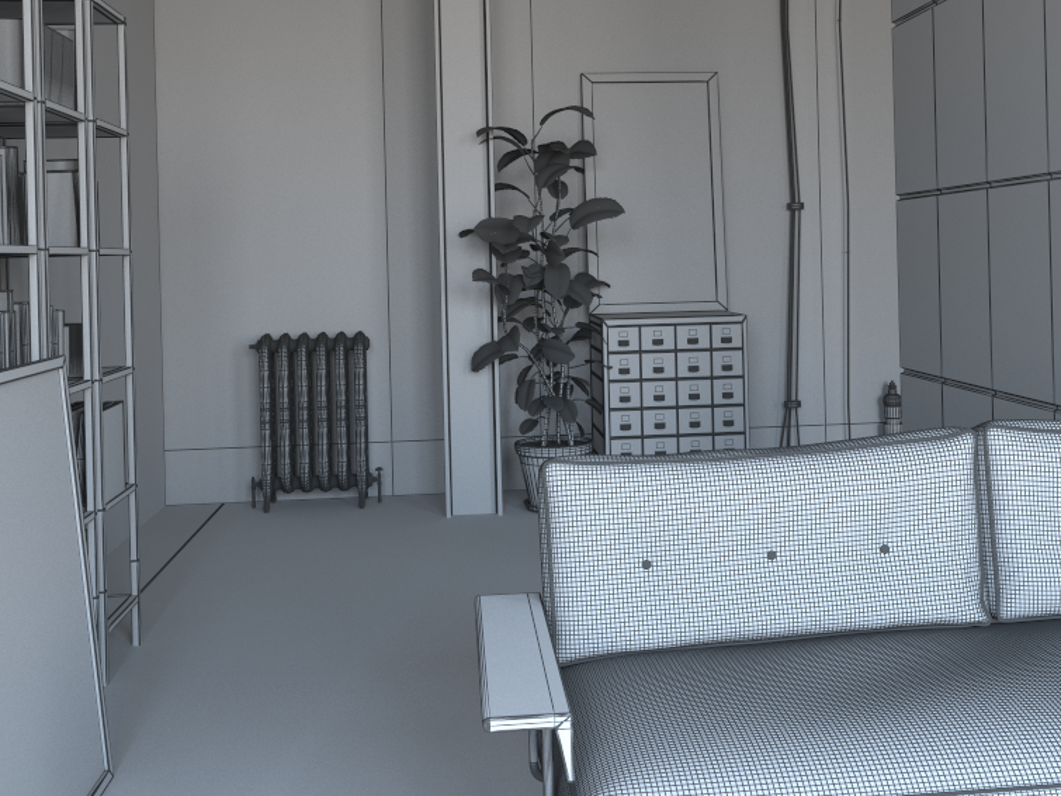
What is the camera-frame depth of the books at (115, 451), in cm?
425.6
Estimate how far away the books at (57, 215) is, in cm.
412.0
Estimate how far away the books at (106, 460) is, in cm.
425.1
